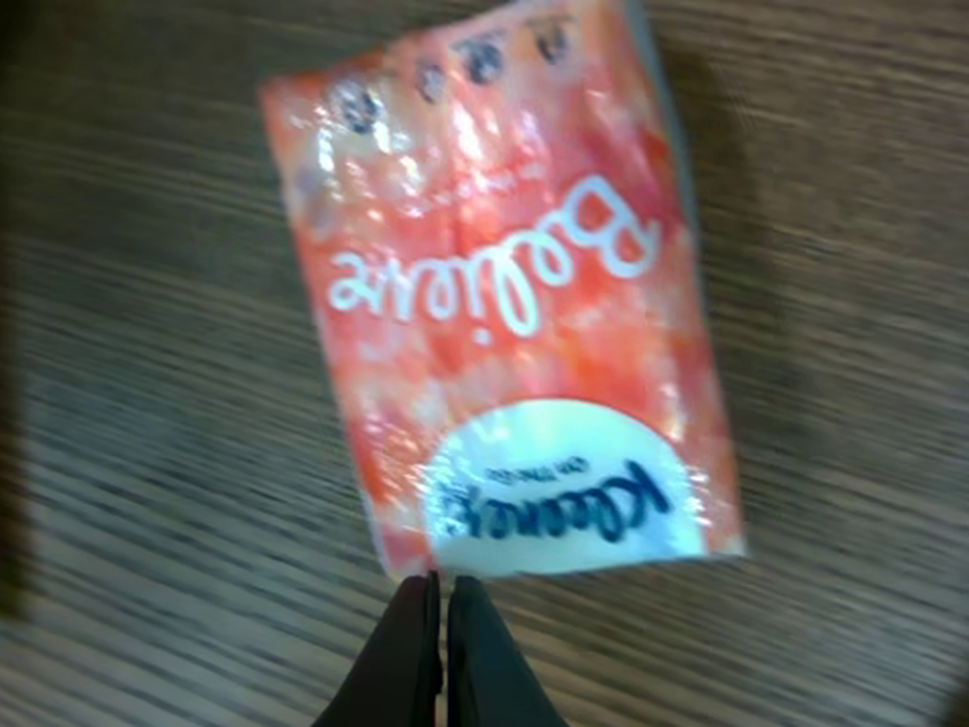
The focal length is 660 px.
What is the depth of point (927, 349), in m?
0.095
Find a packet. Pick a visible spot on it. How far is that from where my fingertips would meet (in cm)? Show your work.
Where the fingertips would meet: at (440, 607), depth ≈ 9.5 cm
Packet: at (477, 149), depth ≈ 7.8 cm
Forward = object depth − fingertip depth = 7.8 − 9.5 = -1.7 cm
Right of the fingertips ≈ 0.4 cm
Down from the fingertips ≈ -6.0 cm
Total distance = √(forward² + right² + down²) = √((-1.7)² + 0.4² + (-6.0)²) = 6.2 cm
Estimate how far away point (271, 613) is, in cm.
14.0
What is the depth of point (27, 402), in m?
0.148
